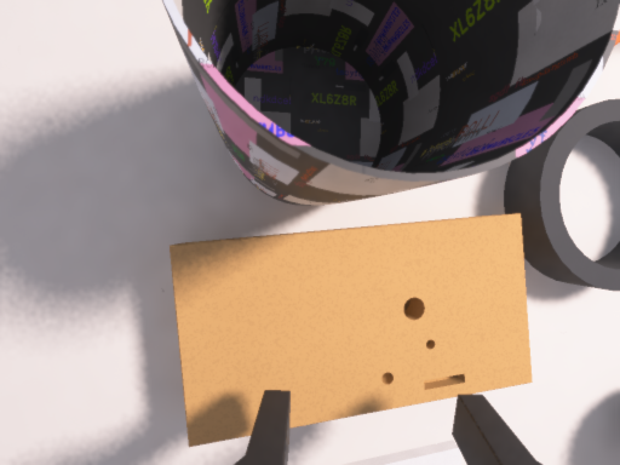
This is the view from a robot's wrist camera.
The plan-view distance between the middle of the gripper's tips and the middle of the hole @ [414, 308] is 4 cm.
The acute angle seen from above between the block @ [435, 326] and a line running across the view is 5 degrees.
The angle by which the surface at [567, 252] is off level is 0 degrees.
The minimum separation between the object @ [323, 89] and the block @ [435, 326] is 1 cm.
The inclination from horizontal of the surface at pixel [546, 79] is 90 degrees.
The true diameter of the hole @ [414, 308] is 1 cm.
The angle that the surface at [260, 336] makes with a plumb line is 90 degrees.
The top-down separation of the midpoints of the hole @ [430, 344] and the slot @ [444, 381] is 2 cm.
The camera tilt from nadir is 10 degrees.
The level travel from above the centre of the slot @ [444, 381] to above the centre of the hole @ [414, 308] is 4 cm.
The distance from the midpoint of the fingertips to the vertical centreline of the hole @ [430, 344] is 4 cm.
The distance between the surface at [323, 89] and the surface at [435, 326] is 12 cm.
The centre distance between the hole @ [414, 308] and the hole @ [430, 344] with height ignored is 2 cm.
